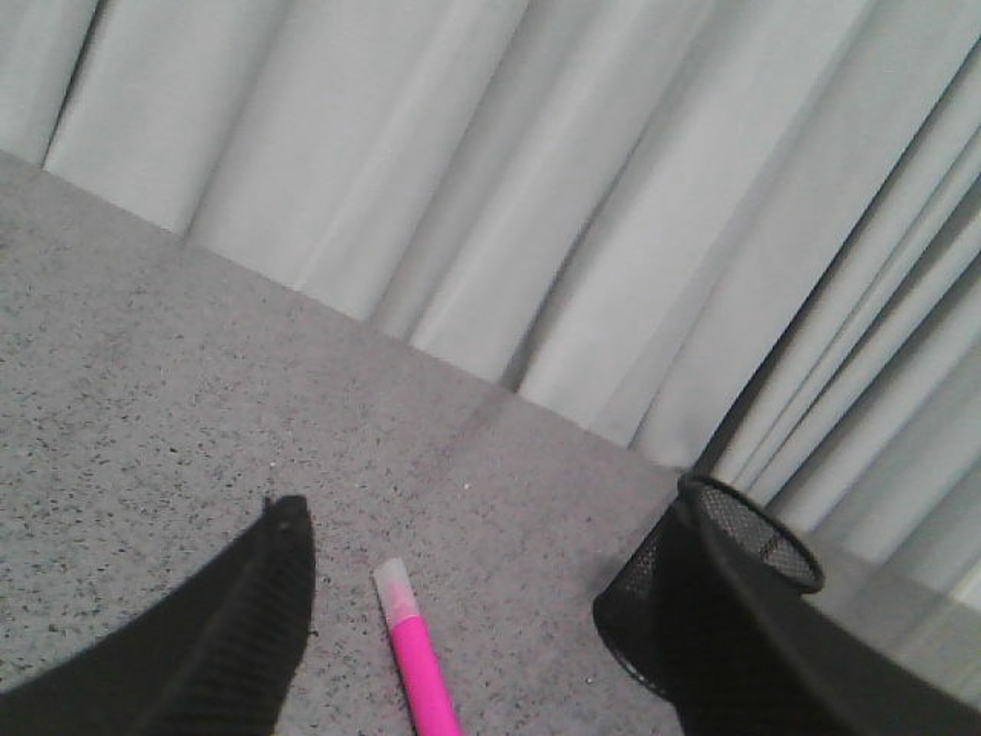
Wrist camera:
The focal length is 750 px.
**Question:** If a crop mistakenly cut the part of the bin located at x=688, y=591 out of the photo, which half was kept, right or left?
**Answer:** left

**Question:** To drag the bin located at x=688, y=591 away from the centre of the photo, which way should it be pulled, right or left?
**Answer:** right

